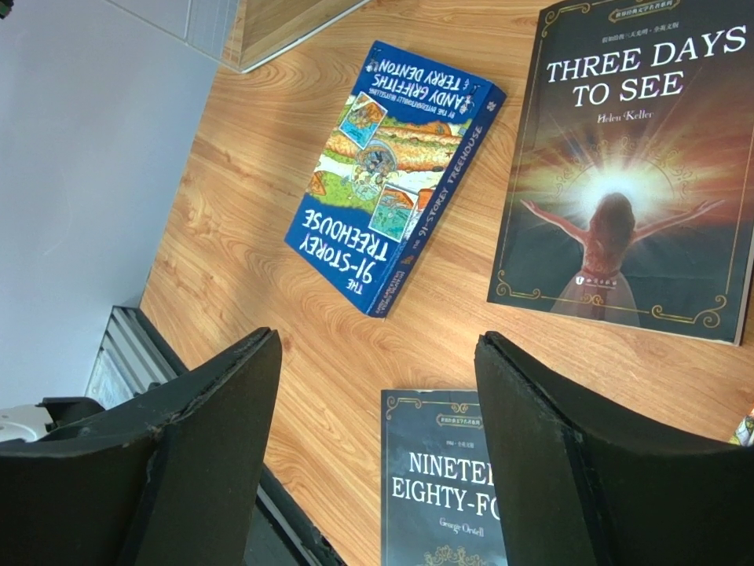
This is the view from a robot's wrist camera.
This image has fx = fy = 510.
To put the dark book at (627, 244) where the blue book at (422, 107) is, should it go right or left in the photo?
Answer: Left.
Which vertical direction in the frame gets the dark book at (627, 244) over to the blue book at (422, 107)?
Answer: Up.
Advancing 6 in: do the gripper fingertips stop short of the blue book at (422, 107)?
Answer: Yes.
